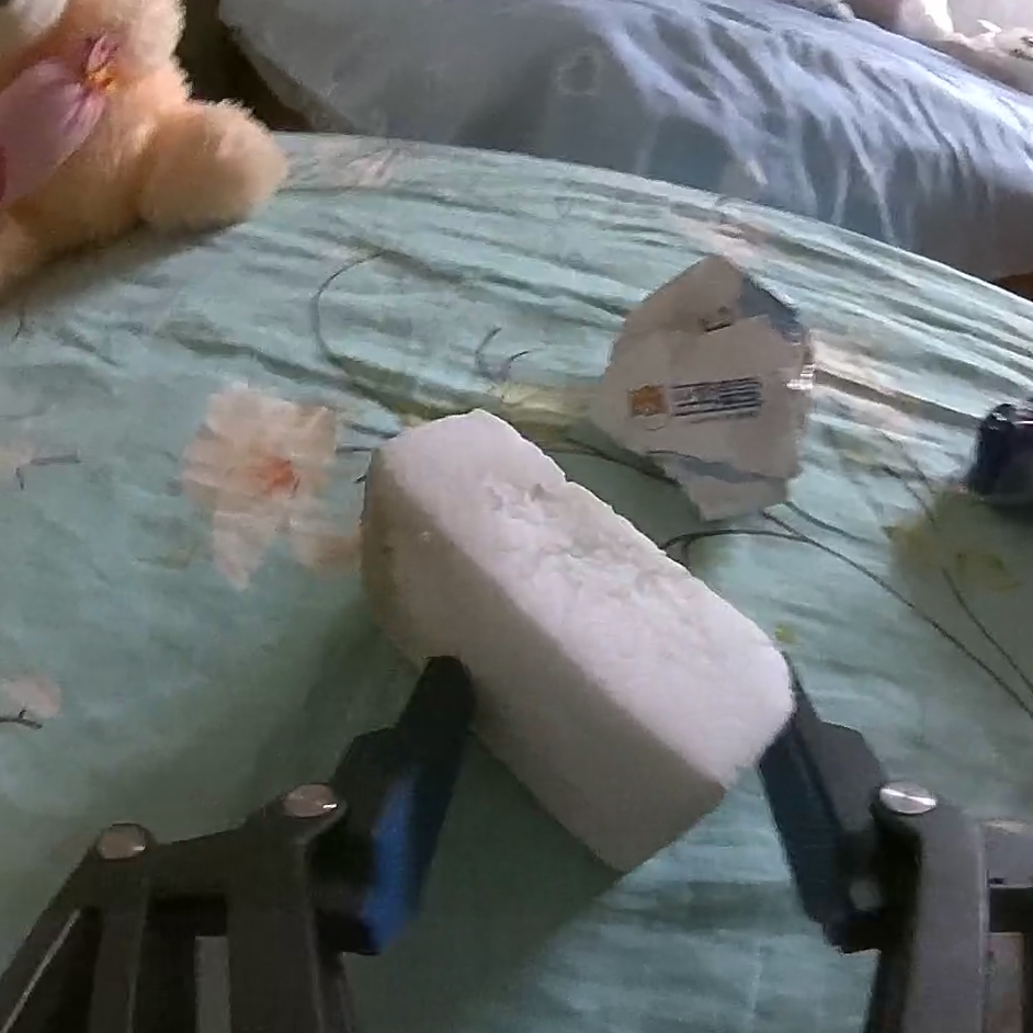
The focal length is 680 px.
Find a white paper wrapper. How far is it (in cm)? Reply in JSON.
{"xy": [705, 387], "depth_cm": 16.6}
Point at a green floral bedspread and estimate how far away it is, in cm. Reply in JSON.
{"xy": [90, 511], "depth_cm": 14.6}
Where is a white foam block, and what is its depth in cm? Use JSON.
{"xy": [626, 689], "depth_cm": 8.7}
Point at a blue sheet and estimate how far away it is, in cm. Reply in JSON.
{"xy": [851, 125], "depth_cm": 43.1}
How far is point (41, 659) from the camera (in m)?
0.116
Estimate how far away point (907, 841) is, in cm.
6.8
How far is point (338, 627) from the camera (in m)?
0.140
